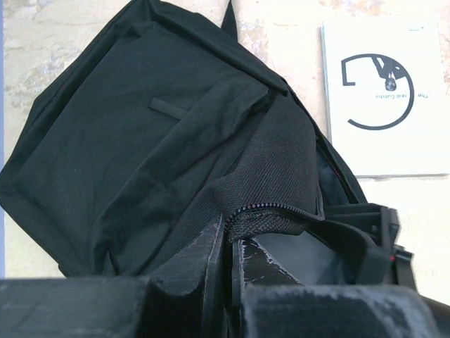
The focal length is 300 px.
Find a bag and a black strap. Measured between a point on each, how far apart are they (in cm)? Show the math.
Bag: at (174, 144), depth ≈ 32.9 cm
Black strap: at (229, 22), depth ≈ 43.6 cm
Gap in the image plane ≈ 19.2 cm
Depth gap = 43.6 − 32.9 = 10.7 cm
Total distance = √(gap in the image plane² + depth gap²) = √(19.2² + 10.7²) = 22.0 cm
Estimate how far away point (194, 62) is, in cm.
37.4
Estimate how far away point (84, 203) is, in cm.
33.8
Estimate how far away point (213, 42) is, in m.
0.37
